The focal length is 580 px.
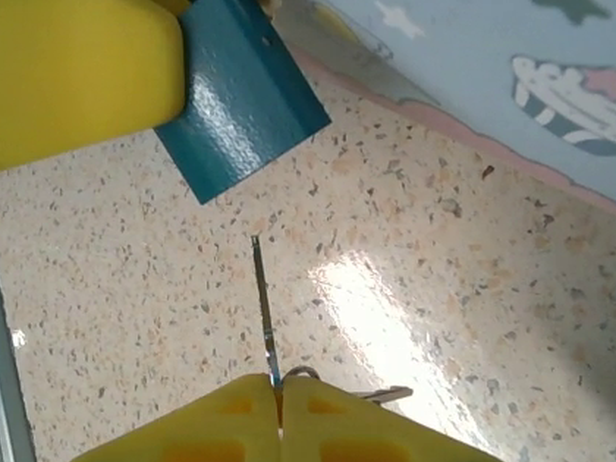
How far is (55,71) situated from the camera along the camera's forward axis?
0.246ft

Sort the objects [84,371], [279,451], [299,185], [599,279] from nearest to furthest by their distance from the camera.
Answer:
[279,451]
[599,279]
[299,185]
[84,371]

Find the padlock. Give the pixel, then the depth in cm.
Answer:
(239, 107), 8.0 cm

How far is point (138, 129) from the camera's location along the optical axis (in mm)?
82

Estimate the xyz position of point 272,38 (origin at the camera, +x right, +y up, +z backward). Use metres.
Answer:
(-0.005, 0.027, -0.078)

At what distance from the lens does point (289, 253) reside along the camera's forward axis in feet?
0.573

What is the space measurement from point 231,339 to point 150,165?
0.083m

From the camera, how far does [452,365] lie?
139 millimetres

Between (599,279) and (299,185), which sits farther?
(299,185)

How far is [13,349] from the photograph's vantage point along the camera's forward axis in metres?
0.290

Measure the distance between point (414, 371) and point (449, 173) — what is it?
49mm

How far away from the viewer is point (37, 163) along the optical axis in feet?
0.970

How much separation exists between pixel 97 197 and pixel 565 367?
19.9cm

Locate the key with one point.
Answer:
(263, 313)

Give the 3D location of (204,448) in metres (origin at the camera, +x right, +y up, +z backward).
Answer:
(-0.013, -0.027, -0.073)

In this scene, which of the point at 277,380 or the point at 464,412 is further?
the point at 464,412

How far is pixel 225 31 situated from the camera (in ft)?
0.252

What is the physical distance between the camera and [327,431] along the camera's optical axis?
74 millimetres
